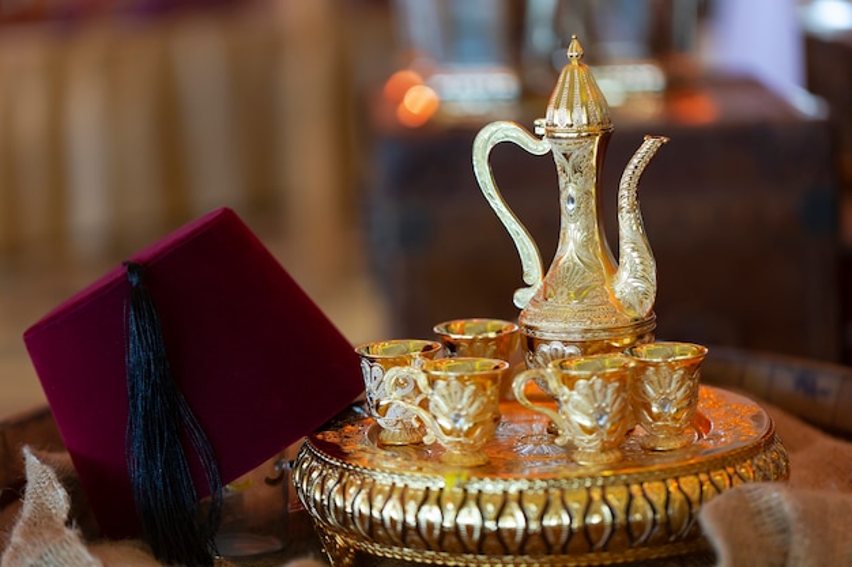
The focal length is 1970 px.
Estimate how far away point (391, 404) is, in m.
1.169
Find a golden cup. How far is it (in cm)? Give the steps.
Position in the image: (584, 403)
Opposite edges: (550, 363), (621, 457)
Span in pixels = sqrt((621 - 550)^2 + (457 - 363)^2) = 118 px
Actual span: about 6.6 cm
Depth = focal length * actual span / span in pixels = 1970 * 6.6 / 118 = 110.2 cm
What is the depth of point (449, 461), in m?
1.132
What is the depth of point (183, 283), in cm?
120.7
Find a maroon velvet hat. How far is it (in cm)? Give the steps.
Position in the image: (207, 352)
Opposite edges: (52, 409), (324, 314)
Span in pixels = sqrt((324 - 52)^2 + (409 - 314)^2) = 288 px
Actual span: about 17.8 cm
Depth = focal length * actual span / span in pixels = 1970 * 17.8 / 288 = 121.8 cm
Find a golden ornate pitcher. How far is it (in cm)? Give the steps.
Position in the image: (583, 246)
Opposite edges: (572, 40), (591, 352)
Span in pixels = sqrt((591 - 572)^2 + (352 - 40)^2) = 313 px
Actual span: about 19.2 cm
Depth = focal length * actual span / span in pixels = 1970 * 19.2 / 313 = 120.8 cm
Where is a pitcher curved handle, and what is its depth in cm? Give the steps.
Position in the image: (501, 204)
Opposite edges: (496, 123), (526, 305)
Span in pixels = sqrt((526 - 496)^2 + (305 - 123)^2) = 184 px
Actual span: about 11.7 cm
Depth = focal length * actual span / span in pixels = 1970 * 11.7 / 184 = 125.3 cm
